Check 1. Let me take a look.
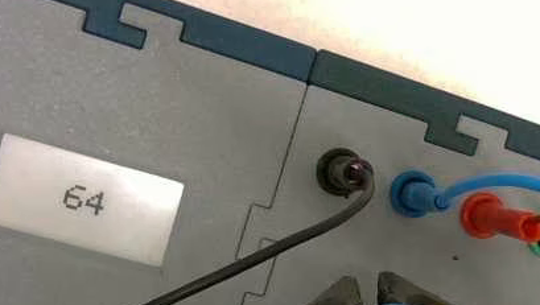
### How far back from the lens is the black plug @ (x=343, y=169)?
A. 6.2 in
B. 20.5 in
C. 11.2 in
A

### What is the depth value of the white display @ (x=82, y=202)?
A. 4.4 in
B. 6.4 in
B

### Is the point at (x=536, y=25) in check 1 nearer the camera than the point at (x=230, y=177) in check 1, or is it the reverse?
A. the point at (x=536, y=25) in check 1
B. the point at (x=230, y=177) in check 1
B

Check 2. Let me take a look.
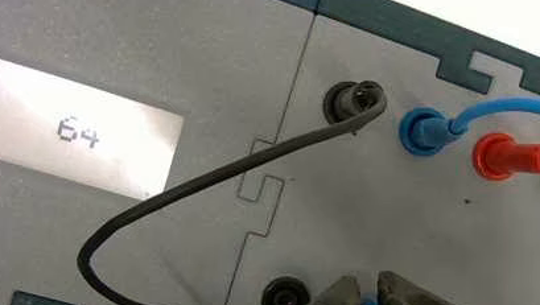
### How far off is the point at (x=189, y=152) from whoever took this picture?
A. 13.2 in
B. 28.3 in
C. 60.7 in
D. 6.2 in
D

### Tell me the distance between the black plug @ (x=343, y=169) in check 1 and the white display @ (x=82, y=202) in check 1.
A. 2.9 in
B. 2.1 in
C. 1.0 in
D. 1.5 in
A

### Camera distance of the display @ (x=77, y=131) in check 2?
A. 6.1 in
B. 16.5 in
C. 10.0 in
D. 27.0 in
A

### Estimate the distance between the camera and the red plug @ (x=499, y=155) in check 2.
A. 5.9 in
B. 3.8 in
A

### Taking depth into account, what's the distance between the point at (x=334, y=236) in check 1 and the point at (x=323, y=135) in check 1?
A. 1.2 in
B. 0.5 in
A

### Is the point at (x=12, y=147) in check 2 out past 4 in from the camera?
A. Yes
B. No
A

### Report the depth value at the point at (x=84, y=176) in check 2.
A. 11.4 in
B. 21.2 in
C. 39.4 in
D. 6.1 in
D

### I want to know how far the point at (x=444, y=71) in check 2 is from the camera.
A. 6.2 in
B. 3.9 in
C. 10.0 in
A

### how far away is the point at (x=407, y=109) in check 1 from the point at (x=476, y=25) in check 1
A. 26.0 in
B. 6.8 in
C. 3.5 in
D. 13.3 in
C

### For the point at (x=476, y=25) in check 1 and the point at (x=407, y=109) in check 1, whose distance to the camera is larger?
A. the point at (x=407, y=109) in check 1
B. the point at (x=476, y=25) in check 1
B

